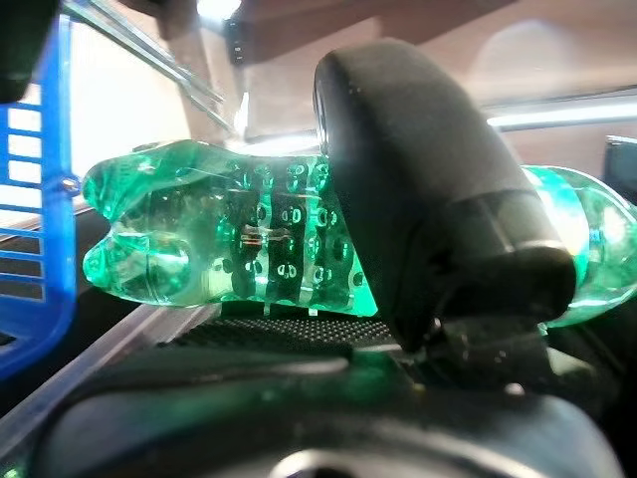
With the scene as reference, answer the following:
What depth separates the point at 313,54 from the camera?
3.540ft

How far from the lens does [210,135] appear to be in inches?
40.07

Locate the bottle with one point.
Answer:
(229, 245)
